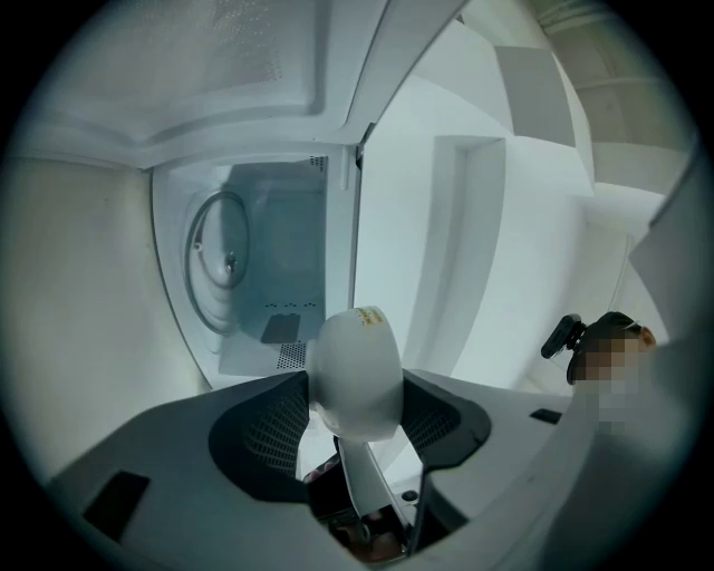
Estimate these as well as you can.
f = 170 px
[request] depth of the bowl at 354,373
A rough figure will do.
[reply] 8 cm.
[request] The spot at 279,214 vs the spot at 416,222, which is nearer the lens?
[reply] The spot at 279,214.
[request] the depth at the spot at 442,144? A rough figure will do.
[reply] 40 cm.
[request] For the spot at 309,263 and the spot at 276,215, how much farther from the camera is the first? A rough figure will do.
[reply] 6 cm.
[request] 77 cm — is the spot at 377,222 closer than that to the camera? Yes or no?
[reply] Yes.
